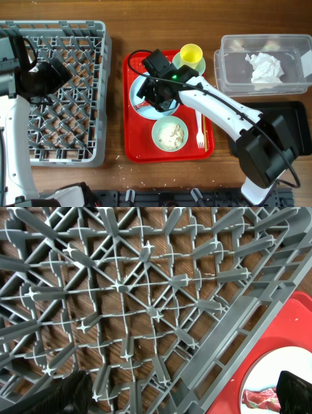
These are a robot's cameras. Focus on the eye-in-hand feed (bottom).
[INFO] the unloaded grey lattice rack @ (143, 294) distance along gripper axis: 19 cm
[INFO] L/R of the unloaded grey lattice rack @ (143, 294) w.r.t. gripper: left
